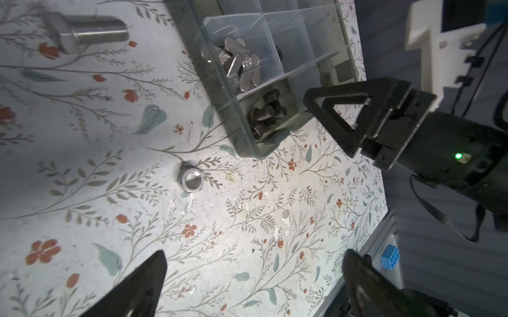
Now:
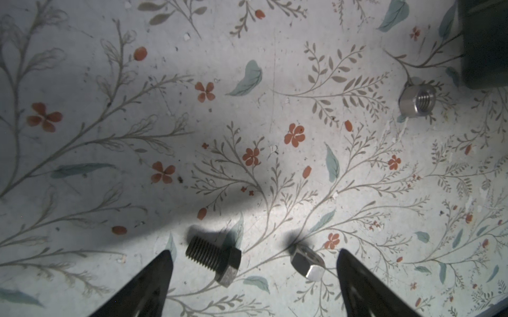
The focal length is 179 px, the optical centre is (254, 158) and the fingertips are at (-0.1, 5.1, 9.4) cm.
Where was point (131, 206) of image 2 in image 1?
out of view
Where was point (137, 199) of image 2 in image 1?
out of view
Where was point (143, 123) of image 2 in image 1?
out of view
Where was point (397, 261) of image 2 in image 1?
[221, 310]
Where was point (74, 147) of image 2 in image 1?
out of view
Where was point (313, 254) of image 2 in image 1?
out of view
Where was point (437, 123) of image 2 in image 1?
[224, 186]
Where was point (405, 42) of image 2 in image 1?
[170, 137]
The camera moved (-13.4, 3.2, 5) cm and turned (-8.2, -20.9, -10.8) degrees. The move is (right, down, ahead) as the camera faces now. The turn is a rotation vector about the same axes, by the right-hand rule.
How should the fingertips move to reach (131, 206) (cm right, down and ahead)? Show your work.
Same point in image 1: out of view, so can't triangulate
Depth ≈ 11.0 cm
Right of the camera ≈ -7.6 cm
Down from the camera ≈ 2.8 cm
From the fingertips = (right, down, depth) - fingertips = (-7.6, 2.8, 11.0) - (-0.1, 5.1, 9.4) = (-7.5, -2.3, 1.6) cm
Between the fingers? no
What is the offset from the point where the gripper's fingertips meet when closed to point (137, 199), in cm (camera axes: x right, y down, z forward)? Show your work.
Same point in image 1: out of view, so can't triangulate
Depth ≈ 11.1 cm
Right of the camera ≈ -7.2 cm
Down from the camera ≈ 2.4 cm
From the fingertips = (right, down, depth) - fingertips = (-7.2, 2.4, 11.1) - (-0.1, 5.1, 9.4) = (-7.1, -2.7, 1.7) cm
Between the fingers? no
